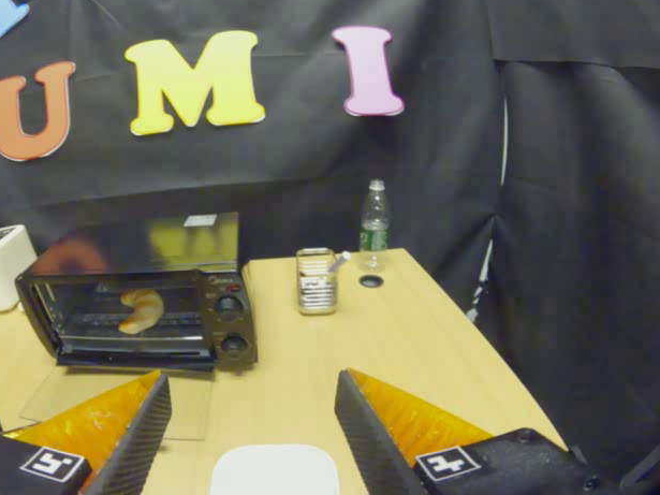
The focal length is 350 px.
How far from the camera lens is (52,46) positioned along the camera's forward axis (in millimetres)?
522

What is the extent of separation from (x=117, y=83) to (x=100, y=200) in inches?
14.54

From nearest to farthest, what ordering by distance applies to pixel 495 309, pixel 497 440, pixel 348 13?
1. pixel 497 440
2. pixel 348 13
3. pixel 495 309

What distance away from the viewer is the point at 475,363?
0.509 meters

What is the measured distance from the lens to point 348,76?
32.79 inches

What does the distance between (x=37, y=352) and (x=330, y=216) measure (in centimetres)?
81.7

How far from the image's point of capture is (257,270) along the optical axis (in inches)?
31.19

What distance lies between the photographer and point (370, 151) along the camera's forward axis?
926 millimetres

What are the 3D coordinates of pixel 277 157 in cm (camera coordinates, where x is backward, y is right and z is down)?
(-87.2, -13.2, -27.1)

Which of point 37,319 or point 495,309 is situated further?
point 495,309

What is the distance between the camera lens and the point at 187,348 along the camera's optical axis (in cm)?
46.6

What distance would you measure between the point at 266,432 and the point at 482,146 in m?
1.046

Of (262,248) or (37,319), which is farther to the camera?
(262,248)

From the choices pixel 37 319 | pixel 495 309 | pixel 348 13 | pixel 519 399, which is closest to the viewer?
pixel 37 319

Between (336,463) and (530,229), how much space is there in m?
0.925

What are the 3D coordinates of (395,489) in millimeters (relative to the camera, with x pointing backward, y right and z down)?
(-71, 23, 73)

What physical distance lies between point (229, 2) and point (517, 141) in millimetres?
962

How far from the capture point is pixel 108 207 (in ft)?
2.541

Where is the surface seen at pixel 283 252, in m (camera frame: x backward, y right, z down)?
(-0.966, -0.130, 0.017)

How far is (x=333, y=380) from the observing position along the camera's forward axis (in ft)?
1.590

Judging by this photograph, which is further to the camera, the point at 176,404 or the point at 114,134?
the point at 114,134

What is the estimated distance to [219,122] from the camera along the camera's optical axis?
2.642 feet

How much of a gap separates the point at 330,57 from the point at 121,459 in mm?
987
